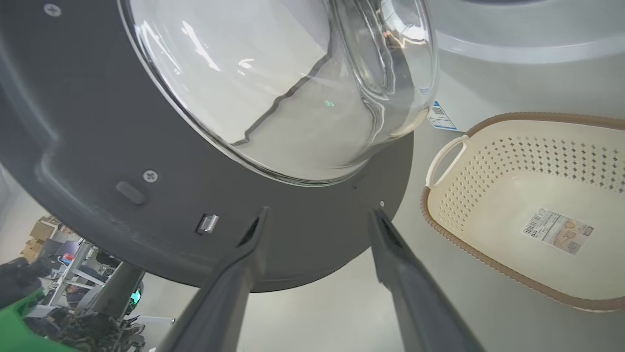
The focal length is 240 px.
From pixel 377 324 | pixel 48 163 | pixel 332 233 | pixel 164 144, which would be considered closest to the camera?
pixel 48 163

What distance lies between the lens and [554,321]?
0.325m

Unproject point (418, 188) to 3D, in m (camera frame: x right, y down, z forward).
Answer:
(0.281, 0.039, 0.615)

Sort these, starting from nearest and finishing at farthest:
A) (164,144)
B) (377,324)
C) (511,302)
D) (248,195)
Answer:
(164,144)
(248,195)
(511,302)
(377,324)

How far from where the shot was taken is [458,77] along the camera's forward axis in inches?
16.70

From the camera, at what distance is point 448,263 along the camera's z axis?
0.473 metres

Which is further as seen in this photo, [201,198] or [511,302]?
[511,302]

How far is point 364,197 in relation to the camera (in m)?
0.297

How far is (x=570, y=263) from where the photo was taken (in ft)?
1.120

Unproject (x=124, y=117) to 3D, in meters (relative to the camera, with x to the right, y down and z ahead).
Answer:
(-0.118, -0.036, 0.152)

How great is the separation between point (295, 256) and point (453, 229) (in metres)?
0.370

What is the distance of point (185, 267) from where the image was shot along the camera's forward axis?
0.505 ft

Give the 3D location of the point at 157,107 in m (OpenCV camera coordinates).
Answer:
(-0.105, -0.046, 0.166)

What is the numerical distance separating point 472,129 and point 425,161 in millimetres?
226

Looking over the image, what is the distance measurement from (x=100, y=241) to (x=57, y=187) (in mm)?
36

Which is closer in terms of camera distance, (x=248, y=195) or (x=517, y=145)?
(x=248, y=195)

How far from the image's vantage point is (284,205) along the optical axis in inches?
8.65

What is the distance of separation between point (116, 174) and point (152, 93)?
61 mm

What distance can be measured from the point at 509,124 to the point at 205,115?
0.469m

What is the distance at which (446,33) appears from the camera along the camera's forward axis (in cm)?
37.4

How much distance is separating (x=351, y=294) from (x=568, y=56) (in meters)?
0.555

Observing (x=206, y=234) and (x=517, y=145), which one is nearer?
(x=206, y=234)

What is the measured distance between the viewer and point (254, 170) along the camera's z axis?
206mm
